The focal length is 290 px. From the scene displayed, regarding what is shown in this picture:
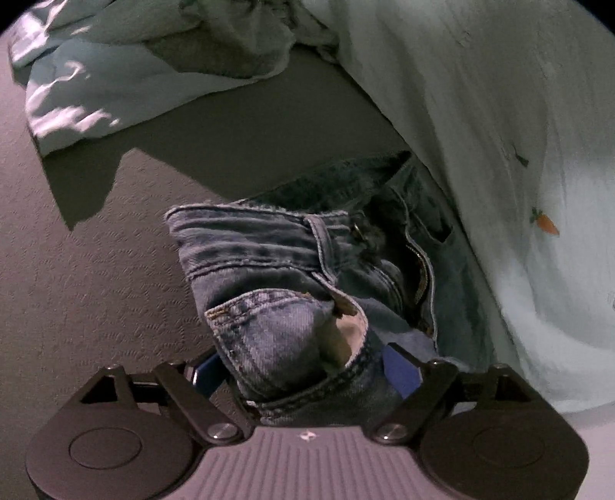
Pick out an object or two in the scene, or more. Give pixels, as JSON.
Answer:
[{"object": "crumpled light blue garment", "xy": [96, 85]}]

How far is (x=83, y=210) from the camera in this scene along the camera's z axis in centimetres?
12.0

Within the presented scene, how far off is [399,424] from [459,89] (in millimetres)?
474

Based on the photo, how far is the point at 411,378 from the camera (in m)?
0.104

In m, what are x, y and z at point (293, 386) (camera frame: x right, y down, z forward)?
(-0.007, 0.047, 0.118)

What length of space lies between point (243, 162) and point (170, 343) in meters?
0.135

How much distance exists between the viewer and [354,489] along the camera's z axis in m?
0.043

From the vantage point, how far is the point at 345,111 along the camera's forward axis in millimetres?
302

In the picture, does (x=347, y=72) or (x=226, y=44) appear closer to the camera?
(x=226, y=44)

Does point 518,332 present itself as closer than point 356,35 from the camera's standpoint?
No

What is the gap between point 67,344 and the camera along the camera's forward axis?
4.04 inches

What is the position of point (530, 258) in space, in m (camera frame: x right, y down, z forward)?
(0.432, -0.036, 0.444)

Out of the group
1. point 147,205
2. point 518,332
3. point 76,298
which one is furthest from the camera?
point 518,332

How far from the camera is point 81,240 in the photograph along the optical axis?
4.61 inches

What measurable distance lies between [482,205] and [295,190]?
0.398 meters

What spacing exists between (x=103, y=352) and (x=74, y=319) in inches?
0.91

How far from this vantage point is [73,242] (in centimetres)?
11.4

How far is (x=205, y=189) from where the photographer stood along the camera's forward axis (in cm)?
17.3
